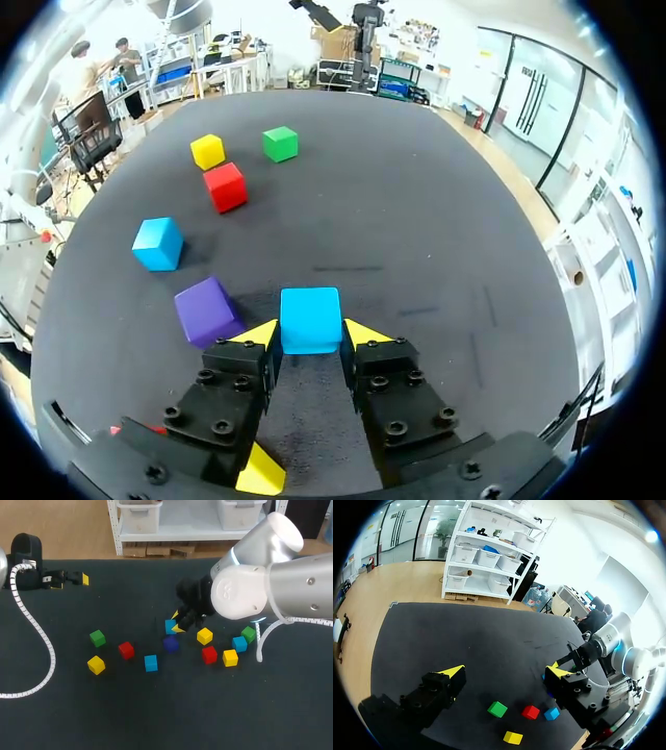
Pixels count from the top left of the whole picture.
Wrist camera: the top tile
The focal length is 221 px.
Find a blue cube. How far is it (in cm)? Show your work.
Pixel: (310, 320)
Edges: (280, 322), (342, 320)
Size in the image = sqrt((342 - 280)^2 + (322 - 320)^2) = 62 px
Physical size: about 3.0 cm
Depth = focal length * physical size / size in the image = 221 * 3.0 / 62 = 10.7 cm
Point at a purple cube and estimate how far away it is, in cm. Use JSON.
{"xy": [209, 310], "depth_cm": 10.3}
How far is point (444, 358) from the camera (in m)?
0.118
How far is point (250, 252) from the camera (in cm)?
16.3
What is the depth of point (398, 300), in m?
0.145
